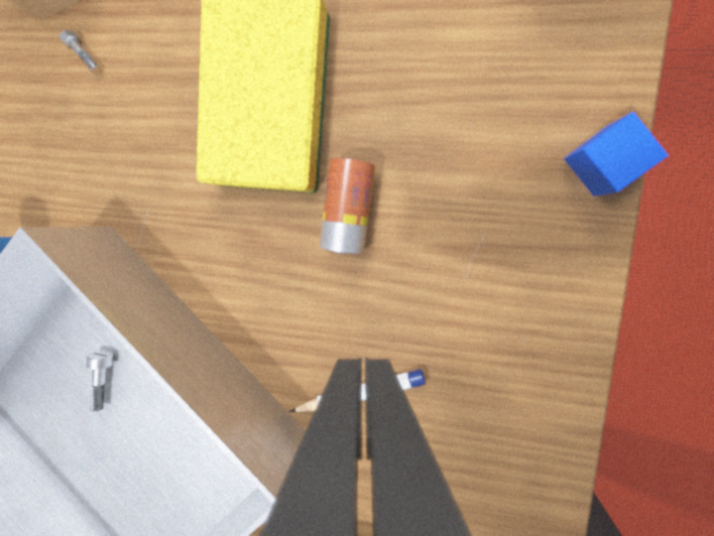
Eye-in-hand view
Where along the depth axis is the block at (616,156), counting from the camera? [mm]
176 mm

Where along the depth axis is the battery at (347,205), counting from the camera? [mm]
201 mm

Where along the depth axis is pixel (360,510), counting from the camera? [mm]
247 mm

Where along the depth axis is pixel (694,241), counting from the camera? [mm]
769 mm

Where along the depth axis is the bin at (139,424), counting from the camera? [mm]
265 mm

